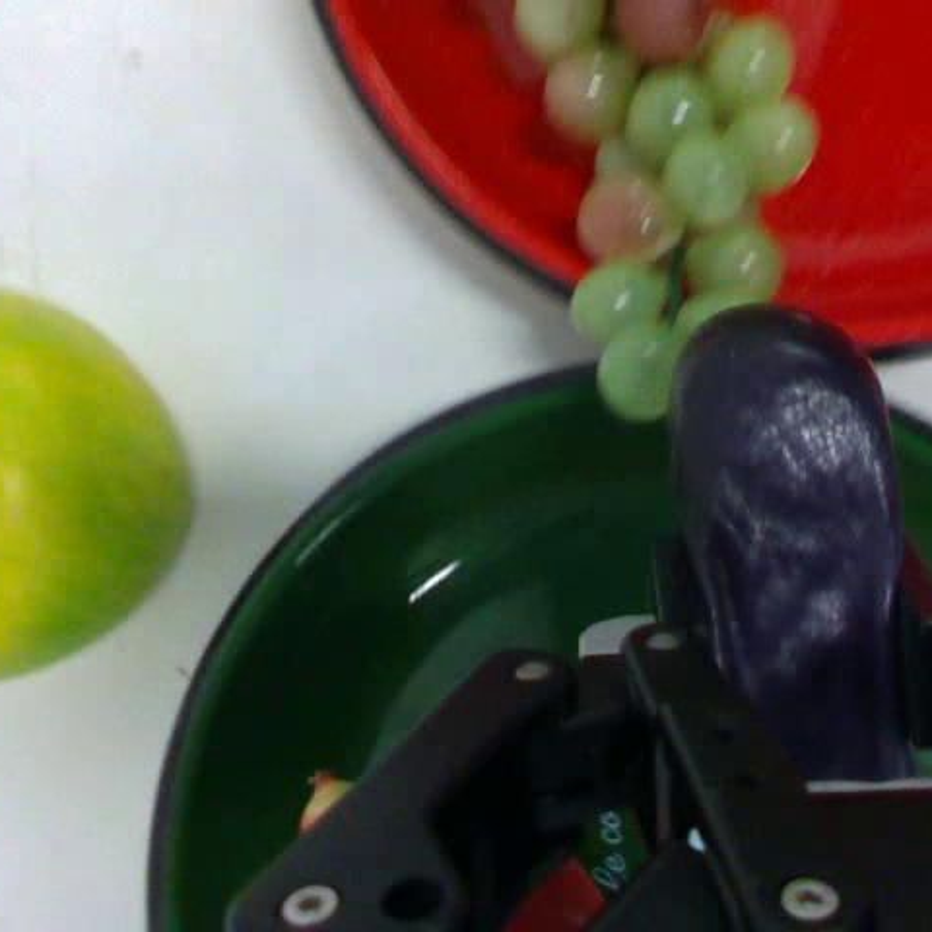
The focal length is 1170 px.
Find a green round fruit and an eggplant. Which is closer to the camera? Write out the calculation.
Green round fruit: pixel (82, 490), depth: about 21.8 cm
Eggplant: pixel (781, 435), depth: about 17.0 cm
Compare the depths: 17.0 < 21.8
Answer: eggplant
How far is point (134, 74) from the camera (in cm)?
28.5
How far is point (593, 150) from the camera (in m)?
0.26
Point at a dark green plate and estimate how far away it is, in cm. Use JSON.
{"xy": [498, 529], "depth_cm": 26.6}
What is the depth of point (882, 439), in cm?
17.3
